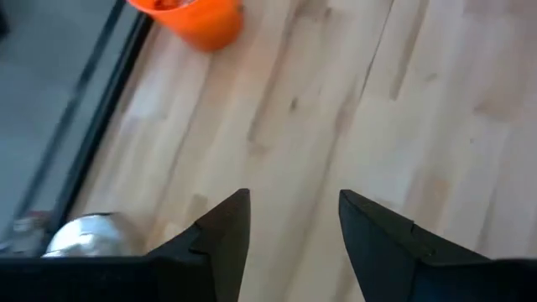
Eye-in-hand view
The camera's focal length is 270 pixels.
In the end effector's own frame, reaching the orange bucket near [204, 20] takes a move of 0.09 m to the left, 0.10 m up and 0.28 m forward.
